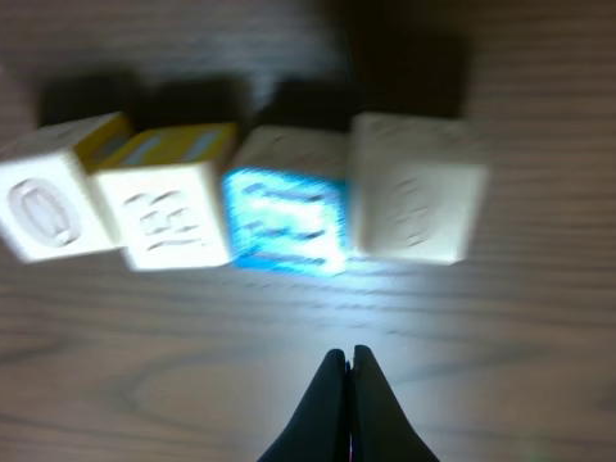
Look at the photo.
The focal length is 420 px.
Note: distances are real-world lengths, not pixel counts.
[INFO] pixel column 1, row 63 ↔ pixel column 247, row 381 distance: 15 cm
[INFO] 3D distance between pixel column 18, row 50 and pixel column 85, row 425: 19 cm
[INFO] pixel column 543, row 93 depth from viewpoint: 11 cm
